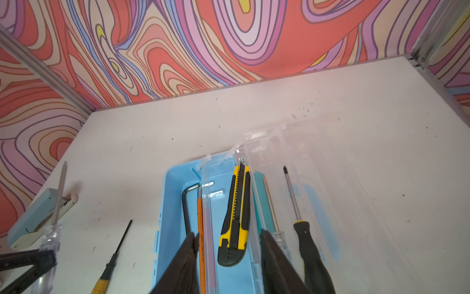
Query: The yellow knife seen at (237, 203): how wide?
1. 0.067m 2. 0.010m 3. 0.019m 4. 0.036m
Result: 4.
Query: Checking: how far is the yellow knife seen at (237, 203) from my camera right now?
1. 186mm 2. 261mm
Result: 2.
